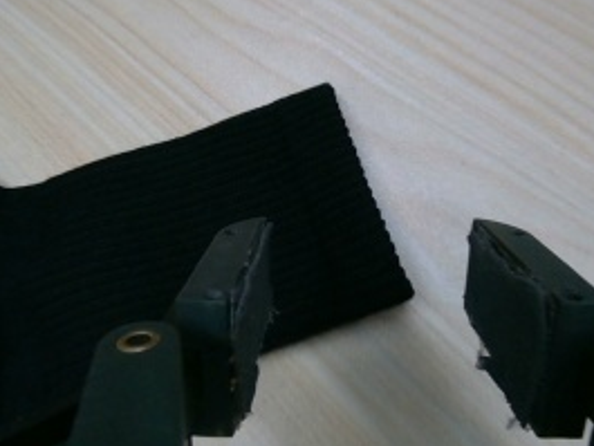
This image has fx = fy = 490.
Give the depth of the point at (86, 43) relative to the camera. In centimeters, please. Approx. 18.6 centimeters
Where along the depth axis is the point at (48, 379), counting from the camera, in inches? Approx. 5.2 inches
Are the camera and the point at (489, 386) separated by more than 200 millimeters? No
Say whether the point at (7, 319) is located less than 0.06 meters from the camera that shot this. No
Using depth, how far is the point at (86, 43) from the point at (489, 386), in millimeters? Approx. 180 millimeters
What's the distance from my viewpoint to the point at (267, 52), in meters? Approx. 0.176 meters
